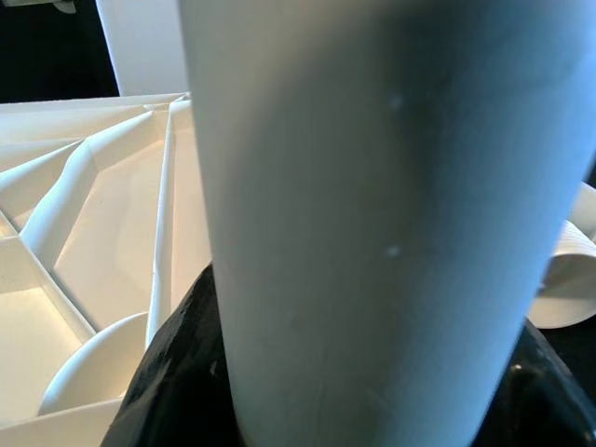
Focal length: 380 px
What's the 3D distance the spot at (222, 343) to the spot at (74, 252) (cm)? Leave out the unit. 15.3
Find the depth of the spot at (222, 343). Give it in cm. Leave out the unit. 6.1
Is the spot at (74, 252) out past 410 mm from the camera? no
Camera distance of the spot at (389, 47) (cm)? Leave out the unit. 4.1
